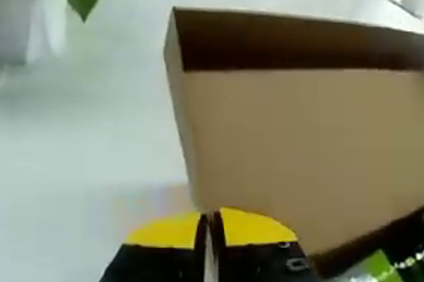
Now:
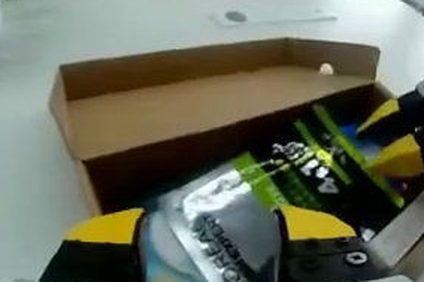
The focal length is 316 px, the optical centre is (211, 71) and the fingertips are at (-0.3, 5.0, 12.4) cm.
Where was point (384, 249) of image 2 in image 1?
out of view
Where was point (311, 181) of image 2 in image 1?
out of view
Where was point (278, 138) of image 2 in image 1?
[411, 237]
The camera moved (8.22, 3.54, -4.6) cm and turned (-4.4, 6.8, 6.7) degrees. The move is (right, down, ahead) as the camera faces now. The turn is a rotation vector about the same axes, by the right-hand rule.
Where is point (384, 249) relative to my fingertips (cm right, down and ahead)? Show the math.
In image 1: out of view, so can't triangulate
Depth ≈ 17.2 cm
Right of the camera ≈ 12.2 cm
Down from the camera ≈ 12.6 cm
Offset = (right, down, depth) - fingertips = (12.2, 12.6, 17.2) - (-0.3, 5.0, 12.4) = (12.5, 7.6, 4.8) cm
Would closing now pinch that exact spot? no
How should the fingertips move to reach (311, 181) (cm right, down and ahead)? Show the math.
In image 1: out of view, so can't triangulate
Depth ≈ 22.4 cm
Right of the camera ≈ 7.7 cm
Down from the camera ≈ 8.4 cm
Offset = (right, down, depth) - fingertips = (7.7, 8.4, 22.4) - (-0.3, 5.0, 12.4) = (8.0, 3.4, 10.0) cm
Would closing now pinch that exact spot? no
